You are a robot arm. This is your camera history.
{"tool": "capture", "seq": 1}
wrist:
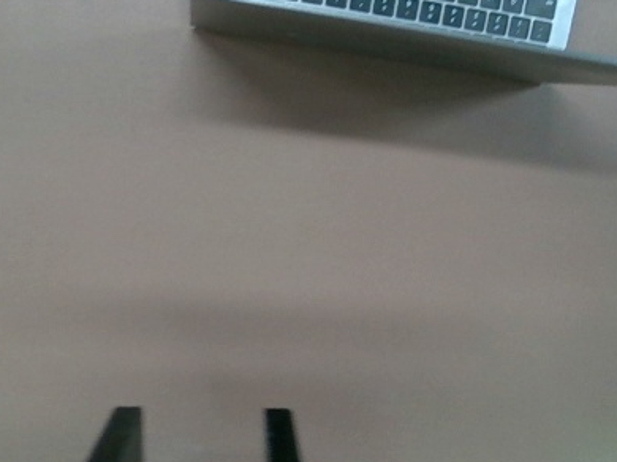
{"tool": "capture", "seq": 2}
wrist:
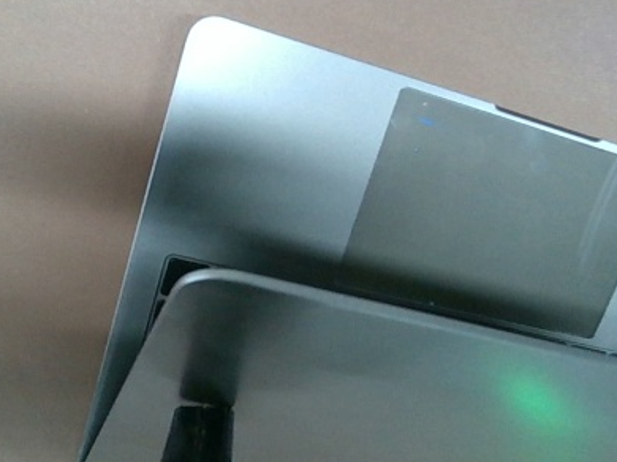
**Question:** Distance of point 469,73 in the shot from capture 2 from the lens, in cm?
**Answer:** I'd estimate 25.3 cm.

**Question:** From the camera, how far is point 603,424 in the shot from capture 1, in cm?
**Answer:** That's 61.4 cm.

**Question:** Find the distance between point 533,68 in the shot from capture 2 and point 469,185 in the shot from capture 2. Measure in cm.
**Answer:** Roughly 5.4 cm in a straight line.

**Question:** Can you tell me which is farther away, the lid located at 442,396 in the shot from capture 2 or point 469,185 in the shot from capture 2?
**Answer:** Farther: point 469,185 in the shot from capture 2

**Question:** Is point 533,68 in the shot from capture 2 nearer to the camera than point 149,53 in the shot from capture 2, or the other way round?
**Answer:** I'd say point 149,53 in the shot from capture 2.

